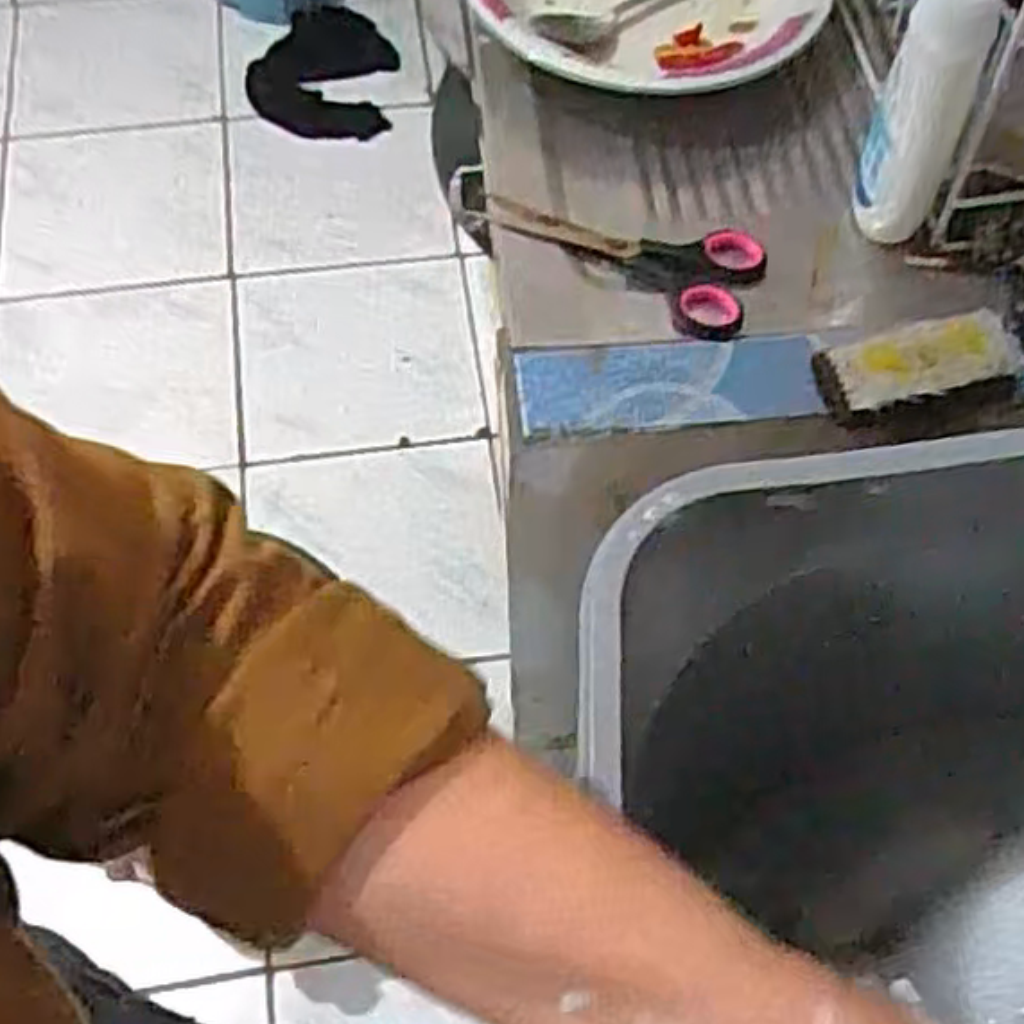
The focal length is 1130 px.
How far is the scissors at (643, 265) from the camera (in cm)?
58.8
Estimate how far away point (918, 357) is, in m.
0.542
